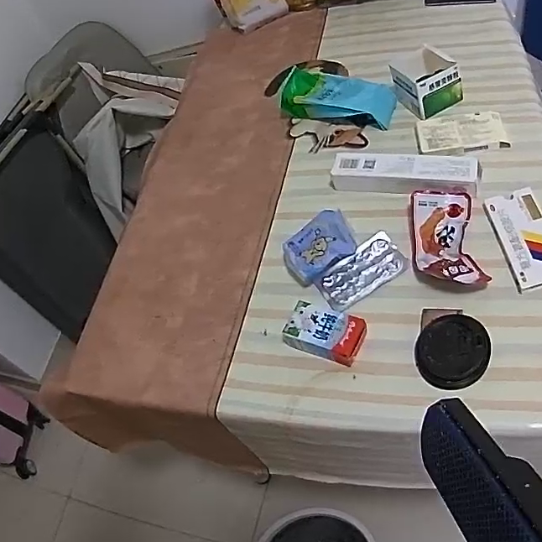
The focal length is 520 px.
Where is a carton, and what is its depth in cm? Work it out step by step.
Pixel: (324, 330)
Edges: (289, 320), (361, 345)
Size in the image = √((361 - 289)² + (345 - 320)²) = 76 px
True size ≈ 8.9 cm
Depth = focal length · true size / size in the image = 520 · 8.9 / 76 = 60.9 cm
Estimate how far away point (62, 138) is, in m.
1.46
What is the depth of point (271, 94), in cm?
93.9
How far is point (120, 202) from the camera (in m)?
1.50
